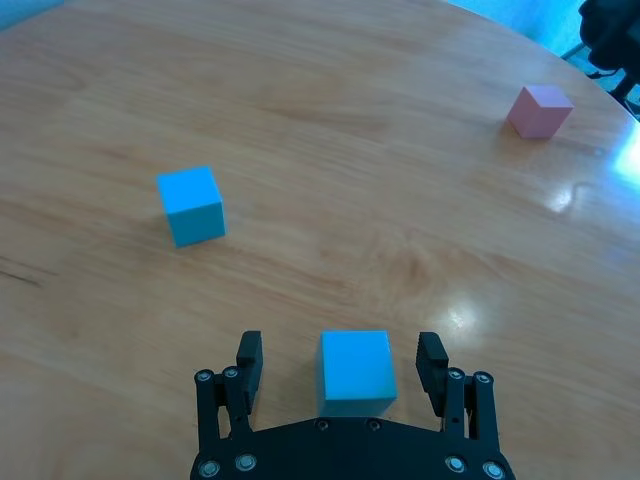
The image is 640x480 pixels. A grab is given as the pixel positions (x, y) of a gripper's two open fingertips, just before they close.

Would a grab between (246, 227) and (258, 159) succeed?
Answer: No

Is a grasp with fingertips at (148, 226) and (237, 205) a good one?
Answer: Yes

